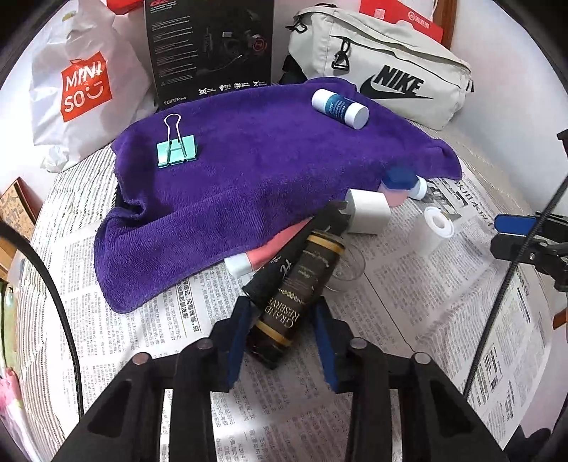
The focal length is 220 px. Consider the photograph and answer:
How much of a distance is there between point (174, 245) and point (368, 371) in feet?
0.383

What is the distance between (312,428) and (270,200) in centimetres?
13.4

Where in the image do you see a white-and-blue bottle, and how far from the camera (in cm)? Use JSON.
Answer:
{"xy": [339, 107], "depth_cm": 23.2}

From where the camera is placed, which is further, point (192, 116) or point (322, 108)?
point (322, 108)

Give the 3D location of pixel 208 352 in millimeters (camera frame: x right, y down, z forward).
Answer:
(-27, 39, 71)

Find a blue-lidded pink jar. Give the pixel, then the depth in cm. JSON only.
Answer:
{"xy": [399, 185], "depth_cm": 15.4}

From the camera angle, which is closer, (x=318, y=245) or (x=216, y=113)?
(x=318, y=245)

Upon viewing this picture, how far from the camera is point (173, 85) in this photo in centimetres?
26.2

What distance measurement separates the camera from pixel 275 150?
0.677ft

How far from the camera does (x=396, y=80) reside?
0.253m

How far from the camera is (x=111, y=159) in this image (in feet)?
0.720

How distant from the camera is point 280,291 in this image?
0.368 ft

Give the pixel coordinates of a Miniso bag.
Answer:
(85, 85)

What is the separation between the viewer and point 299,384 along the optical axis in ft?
0.330

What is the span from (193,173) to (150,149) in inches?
3.22

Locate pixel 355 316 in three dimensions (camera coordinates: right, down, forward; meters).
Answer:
(0.046, 0.043, 0.124)

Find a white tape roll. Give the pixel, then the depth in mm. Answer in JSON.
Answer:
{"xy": [434, 229], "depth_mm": 128}

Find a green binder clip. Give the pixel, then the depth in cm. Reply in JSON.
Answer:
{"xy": [176, 154], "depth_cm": 18.9}

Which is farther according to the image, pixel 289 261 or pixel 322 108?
pixel 322 108

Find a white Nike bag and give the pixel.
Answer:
[383,68]

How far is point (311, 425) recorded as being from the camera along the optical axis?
0.086 m

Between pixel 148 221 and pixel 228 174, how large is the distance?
0.268ft

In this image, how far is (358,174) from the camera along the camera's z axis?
0.151 m
